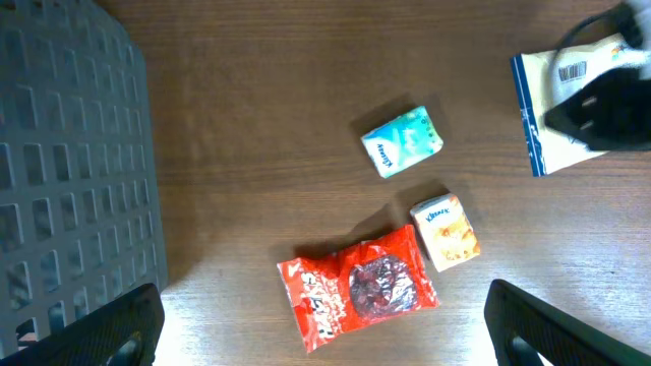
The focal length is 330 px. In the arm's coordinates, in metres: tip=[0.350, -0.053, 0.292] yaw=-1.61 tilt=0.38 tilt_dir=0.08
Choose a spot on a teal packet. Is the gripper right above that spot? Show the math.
Teal packet: at (401, 142)
Going straight down, the gripper lands at: (337, 191)
Gap right in the picture ~ 0.068 m
Gap up in the picture ~ 0.058 m
Picture right, in the arm's axes = (cos(yaw), sin(yaw)) = (cos(-1.61), sin(-1.61)) = (-0.039, -0.999)
Picture up, in the arm's axes = (-sin(yaw), cos(yaw)) = (0.999, -0.039)
Move = gap right * picture right + gap up * picture up = 0.068 * (-0.039, -0.999) + 0.058 * (0.999, -0.039) = (0.055, -0.070) m
New position = tip + move = (0.350, -0.053) + (0.055, -0.070) = (0.405, -0.123) m
Distance to move = sqrt(0.055**2 + (-0.070)**2) = 0.089 m
Lined up (within 0.02 m)? 0.089 >= 0.02, so no
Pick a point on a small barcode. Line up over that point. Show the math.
Small barcode: at (573, 71)
Going straight down, the gripper lands at: (337, 191)
Gap right in the picture ~ 0.251 m
Gap up in the picture ~ 0.136 m
Picture right, in the arm's axes = (cos(yaw), sin(yaw)) = (cos(-1.61), sin(-1.61)) = (-0.039, -0.999)
Picture up, in the arm's axes = (-sin(yaw), cos(yaw)) = (0.999, -0.039)
Move = gap right * picture right + gap up * picture up = 0.251 * (-0.039, -0.999) + 0.136 * (0.999, -0.039) = (0.126, -0.256) m
New position = tip + move = (0.350, -0.053) + (0.126, -0.256) = (0.476, -0.309) m
Distance to move = sqrt(0.126**2 + (-0.256)**2) = 0.285 m
Lined up before the move (within 0.02 m)? 0.285 >= 0.02, so no
